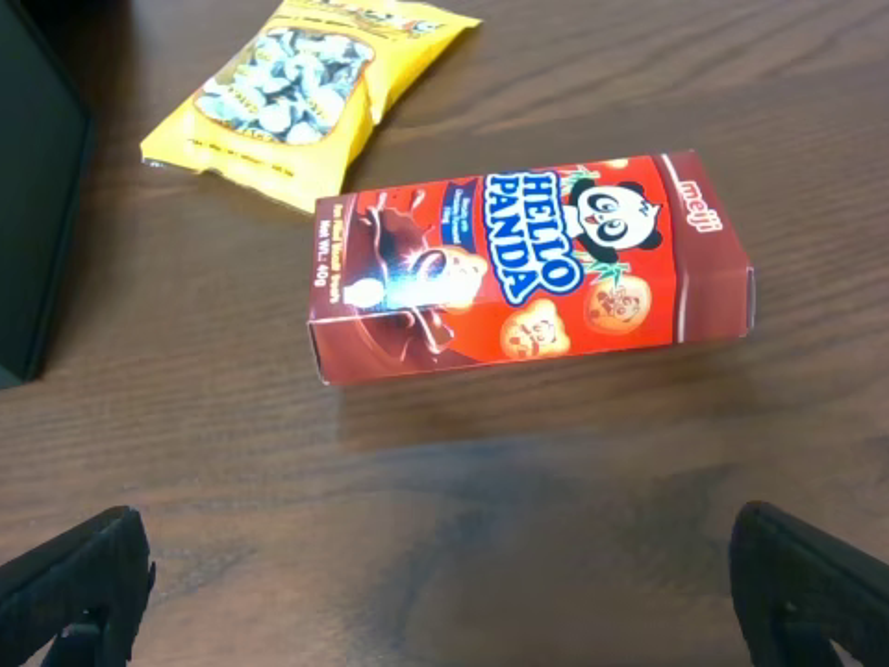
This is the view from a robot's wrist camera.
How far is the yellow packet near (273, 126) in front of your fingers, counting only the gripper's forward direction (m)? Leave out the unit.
0.221
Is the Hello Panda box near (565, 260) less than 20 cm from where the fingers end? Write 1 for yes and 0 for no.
1
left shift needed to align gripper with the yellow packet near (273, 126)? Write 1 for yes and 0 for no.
1
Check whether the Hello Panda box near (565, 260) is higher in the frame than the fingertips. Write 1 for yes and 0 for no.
1
